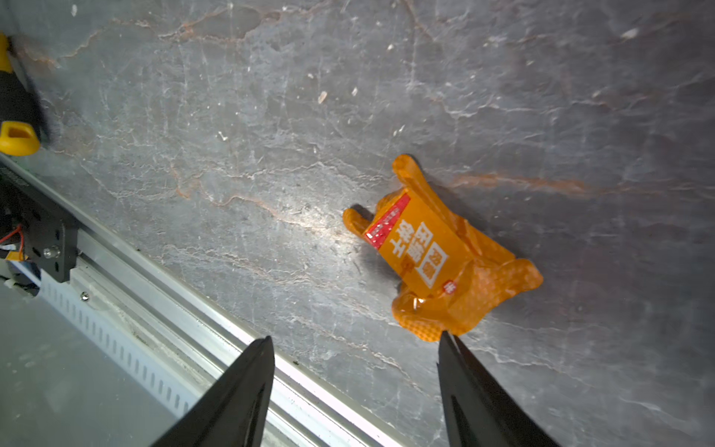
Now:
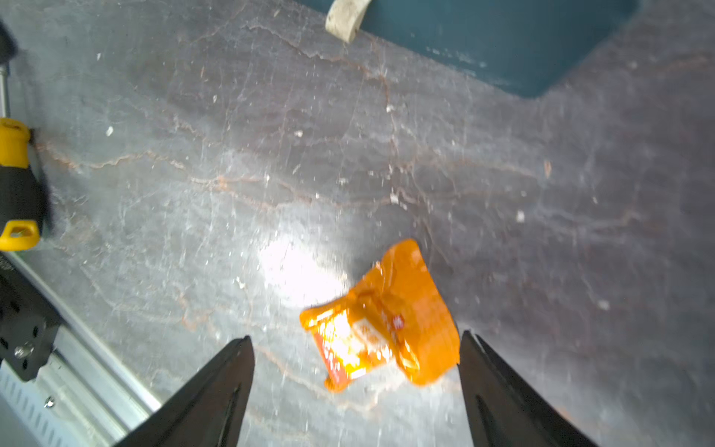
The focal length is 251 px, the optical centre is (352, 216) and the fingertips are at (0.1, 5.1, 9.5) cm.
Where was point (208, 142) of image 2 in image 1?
out of view
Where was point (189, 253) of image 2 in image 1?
[171, 119]
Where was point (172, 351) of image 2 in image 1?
[174, 224]
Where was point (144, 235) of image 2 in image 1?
[127, 113]
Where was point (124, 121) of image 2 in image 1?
out of view
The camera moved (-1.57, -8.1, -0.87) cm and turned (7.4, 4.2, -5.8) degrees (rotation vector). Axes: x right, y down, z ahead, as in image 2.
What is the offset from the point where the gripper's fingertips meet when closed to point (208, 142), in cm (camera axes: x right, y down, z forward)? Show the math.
Same point in image 1: out of view, so can't triangulate
Depth ≈ 18.0 cm
Right of the camera ≈ -10.3 cm
Down from the camera ≈ -5.0 cm
From the fingertips = (right, down, depth) - fingertips = (-10.3, -5.0, 18.0) - (0.1, 5.1, 9.5) = (-10.4, -10.1, 8.5) cm
Would the fingertips close on that exact spot? no
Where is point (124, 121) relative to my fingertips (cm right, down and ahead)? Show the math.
Same point in image 1: out of view, so can't triangulate
Depth ≈ 20.2 cm
Right of the camera ≈ -18.4 cm
Down from the camera ≈ -7.2 cm
From the fingertips = (right, down, depth) - fingertips = (-18.4, -7.2, 20.2) - (0.1, 5.1, 9.5) = (-18.5, -12.3, 10.7) cm
Would the fingertips close on that exact spot? no
